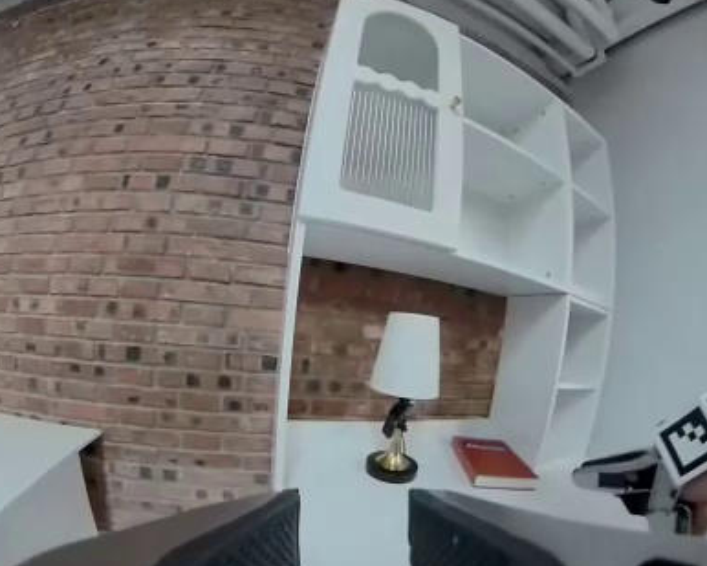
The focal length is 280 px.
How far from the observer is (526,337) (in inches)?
30.14

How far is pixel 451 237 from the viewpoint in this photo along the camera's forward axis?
53.0 cm

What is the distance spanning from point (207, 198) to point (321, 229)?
424 millimetres

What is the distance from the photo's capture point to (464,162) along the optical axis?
75.5 cm

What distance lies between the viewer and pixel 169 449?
1.995ft

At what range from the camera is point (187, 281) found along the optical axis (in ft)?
2.266

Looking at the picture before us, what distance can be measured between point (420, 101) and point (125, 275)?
82.3 cm

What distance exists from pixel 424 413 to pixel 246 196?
859mm

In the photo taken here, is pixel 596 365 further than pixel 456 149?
Yes

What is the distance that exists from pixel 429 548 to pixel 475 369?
0.966 meters

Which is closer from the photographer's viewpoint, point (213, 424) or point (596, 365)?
point (213, 424)

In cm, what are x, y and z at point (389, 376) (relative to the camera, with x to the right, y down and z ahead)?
(7.5, 19.2, 55.0)

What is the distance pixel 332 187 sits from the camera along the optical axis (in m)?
0.478

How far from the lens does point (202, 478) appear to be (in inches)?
24.39

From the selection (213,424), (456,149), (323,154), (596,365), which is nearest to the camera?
(323,154)

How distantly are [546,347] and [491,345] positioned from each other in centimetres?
26.2

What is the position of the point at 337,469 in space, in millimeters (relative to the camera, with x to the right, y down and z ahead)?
(-38, 431, 548)

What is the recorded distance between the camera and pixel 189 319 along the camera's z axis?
68.0 cm

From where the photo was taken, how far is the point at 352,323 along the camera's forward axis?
0.800 metres

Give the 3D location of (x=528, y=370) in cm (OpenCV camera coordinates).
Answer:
(53.1, 24.2, 72.5)

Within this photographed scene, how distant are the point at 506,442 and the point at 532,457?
110 mm

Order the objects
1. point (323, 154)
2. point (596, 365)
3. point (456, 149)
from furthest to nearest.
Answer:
point (596, 365) → point (456, 149) → point (323, 154)

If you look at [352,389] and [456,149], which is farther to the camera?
[352,389]
